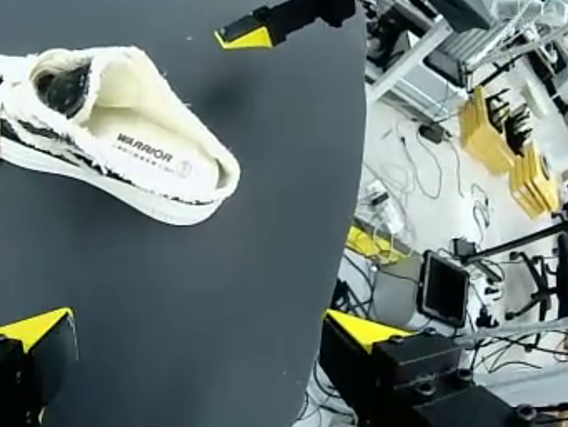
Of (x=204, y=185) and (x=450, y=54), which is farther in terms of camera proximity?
(x=450, y=54)

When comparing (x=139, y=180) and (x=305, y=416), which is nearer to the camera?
(x=139, y=180)

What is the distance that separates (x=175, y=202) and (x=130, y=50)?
0.121 m

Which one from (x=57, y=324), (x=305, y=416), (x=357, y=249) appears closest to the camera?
(x=57, y=324)

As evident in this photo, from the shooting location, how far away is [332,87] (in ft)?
1.449

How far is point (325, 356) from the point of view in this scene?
0.358 feet

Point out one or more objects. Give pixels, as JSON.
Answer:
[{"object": "shoe", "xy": [100, 130]}]

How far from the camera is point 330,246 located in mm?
365

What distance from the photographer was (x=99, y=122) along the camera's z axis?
262 millimetres

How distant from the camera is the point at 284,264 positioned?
1.095 feet

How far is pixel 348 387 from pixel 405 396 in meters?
0.028

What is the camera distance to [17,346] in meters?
0.063

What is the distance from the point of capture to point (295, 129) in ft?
1.278

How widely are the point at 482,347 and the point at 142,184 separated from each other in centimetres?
133.4

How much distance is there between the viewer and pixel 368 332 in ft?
0.311

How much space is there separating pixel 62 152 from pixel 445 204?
1.862m

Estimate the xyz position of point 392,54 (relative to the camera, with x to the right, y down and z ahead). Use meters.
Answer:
(0.602, -0.798, 1.650)

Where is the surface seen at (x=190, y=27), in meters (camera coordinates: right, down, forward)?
(-0.104, -0.225, 0.373)
